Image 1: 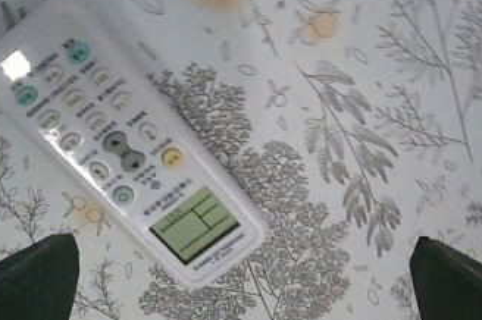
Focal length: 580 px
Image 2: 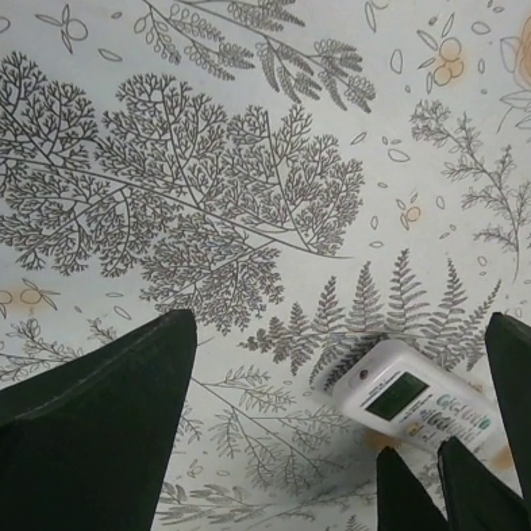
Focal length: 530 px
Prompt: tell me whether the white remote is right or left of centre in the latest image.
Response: right

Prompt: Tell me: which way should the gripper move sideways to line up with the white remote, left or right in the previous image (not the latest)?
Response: left

